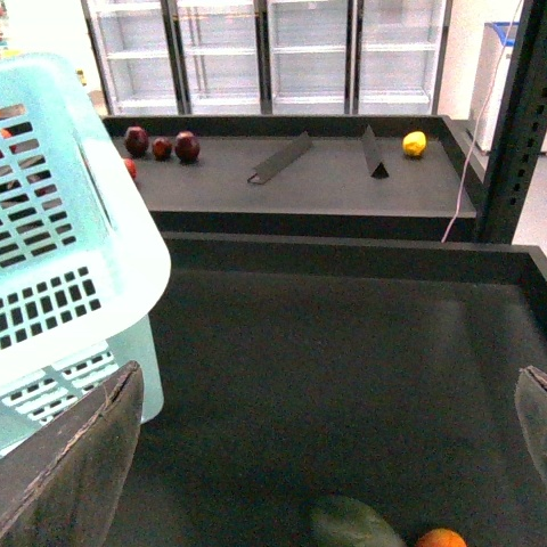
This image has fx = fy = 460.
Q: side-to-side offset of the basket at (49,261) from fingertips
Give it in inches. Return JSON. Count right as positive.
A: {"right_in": -10}
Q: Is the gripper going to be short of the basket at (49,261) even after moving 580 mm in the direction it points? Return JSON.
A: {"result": false}
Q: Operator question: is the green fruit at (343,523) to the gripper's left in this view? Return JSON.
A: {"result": false}
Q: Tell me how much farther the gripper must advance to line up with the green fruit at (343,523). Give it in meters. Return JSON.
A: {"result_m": 0.18}
